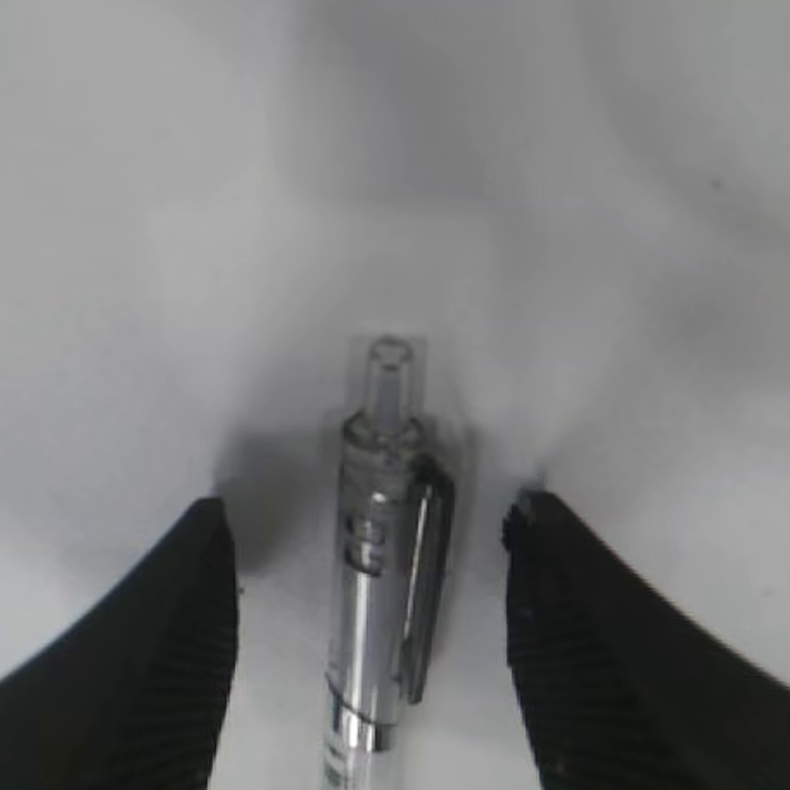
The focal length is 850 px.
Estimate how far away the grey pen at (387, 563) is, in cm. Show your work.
True span ≈ 1.5 cm
Opposite edges: (334, 560), (444, 567)
Span in the image = √((444 - 334)² + (567 - 560)²) = 110 px
Distance = focal length · true span / span in the image = 850 · 1.5 / 110 = 11.6 cm
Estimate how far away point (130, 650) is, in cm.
8.0
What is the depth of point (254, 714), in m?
0.137
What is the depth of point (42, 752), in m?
0.064
